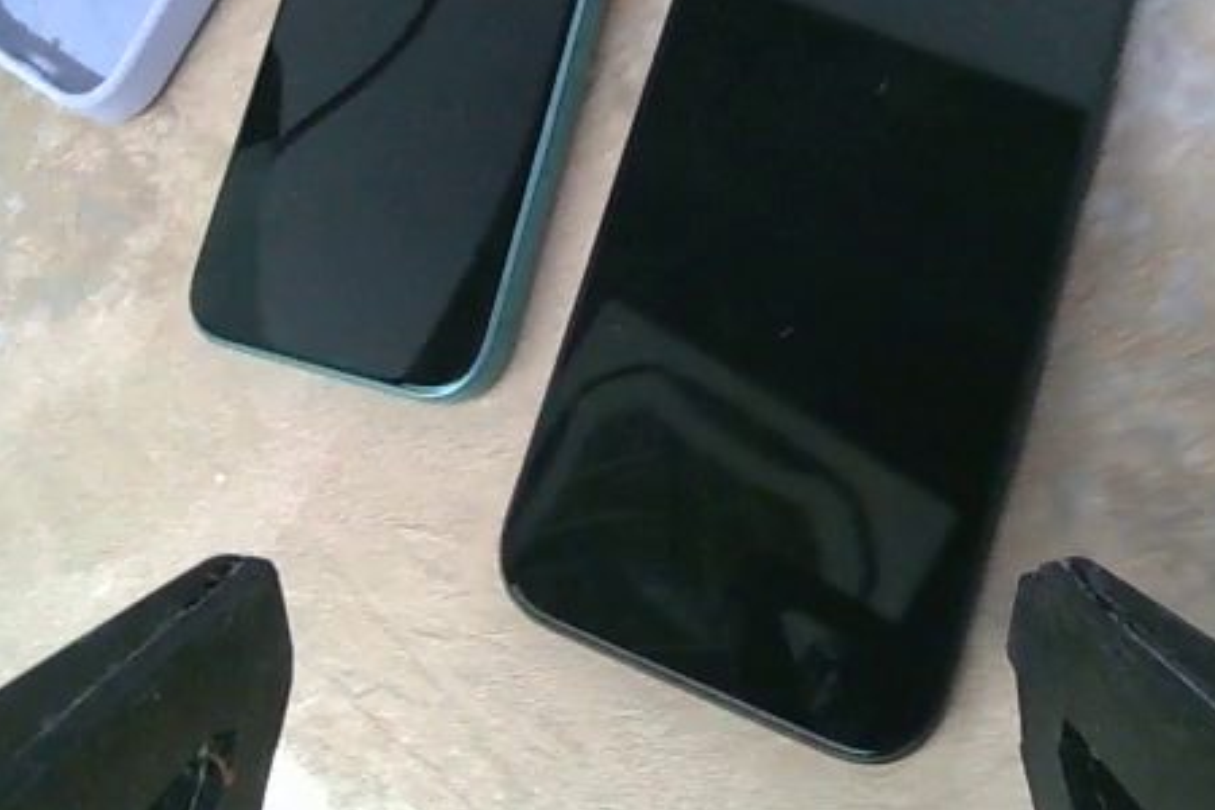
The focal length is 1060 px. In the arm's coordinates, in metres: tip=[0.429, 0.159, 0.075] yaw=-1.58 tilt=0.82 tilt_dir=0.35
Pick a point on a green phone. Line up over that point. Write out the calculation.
Green phone: at (441, 17)
Where the gripper would land: (799, 605)
Gap right in the picture ≈ -0.063 m
Gap up in the picture ≈ 0.102 m
Picture right, in the arm's axes = (cos(yaw), sin(yaw)) = (cos(-1.58), sin(-1.58)) = (-0.009, -1.000)
Picture up, in the arm's axes = (-sin(yaw), cos(yaw)) = (1.000, -0.009)
Move = gap right × picture right + gap up × picture up = -0.063 × (-0.009, -1.000) + 0.102 × (1.000, -0.009) = (0.103, 0.062) m
Goal = tip + move = (0.429, 0.159) + (0.103, 0.062) = (0.532, 0.221) m
Length of the move = √(0.103² + 0.062²) = 0.120 m
Lined up to begin with (within 0.02 m)? 0.120 ≥ 0.02, so no
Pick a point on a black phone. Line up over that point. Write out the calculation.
Black phone: at (859, 257)
Where the gripper would land: (799, 605)
Gap right in the picture ≈ 0.012 m
Gap up in the picture ≈ 0.048 m
Picture right, in the arm's axes = (cos(yaw), sin(yaw)) = (cos(-1.58), sin(-1.58)) = (-0.009, -1.000)
Picture up, in the arm's axes = (-sin(yaw), cos(yaw)) = (1.000, -0.009)
Move = gap right × picture right + gap up × picture up = 0.012 × (-0.009, -1.000) + 0.048 × (1.000, -0.009) = (0.048, -0.012) m
Goal = tip + move = (0.429, 0.159) + (0.048, -0.012) = (0.477, 0.147) m
Length of the move = √(0.048² + (-0.012)²) = 0.049 m
Lined up to begin with (within 0.02 m)? 0.049 ≥ 0.02, so no
